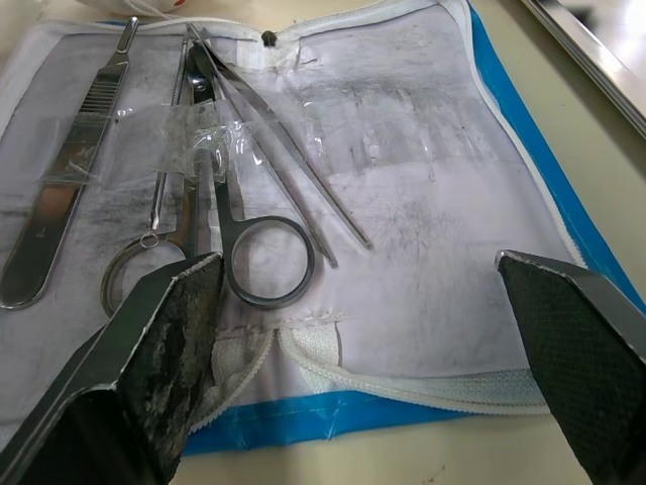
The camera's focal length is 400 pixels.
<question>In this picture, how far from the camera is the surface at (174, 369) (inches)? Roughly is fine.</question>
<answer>3 inches</answer>
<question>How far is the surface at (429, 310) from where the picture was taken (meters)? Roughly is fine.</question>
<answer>0.09 meters</answer>
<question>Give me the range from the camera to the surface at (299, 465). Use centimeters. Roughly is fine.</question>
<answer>7 centimeters</answer>
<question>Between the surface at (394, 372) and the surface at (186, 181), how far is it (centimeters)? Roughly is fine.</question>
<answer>7 centimeters</answer>
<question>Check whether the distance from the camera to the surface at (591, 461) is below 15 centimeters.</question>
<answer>yes</answer>
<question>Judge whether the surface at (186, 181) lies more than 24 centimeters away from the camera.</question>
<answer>no</answer>
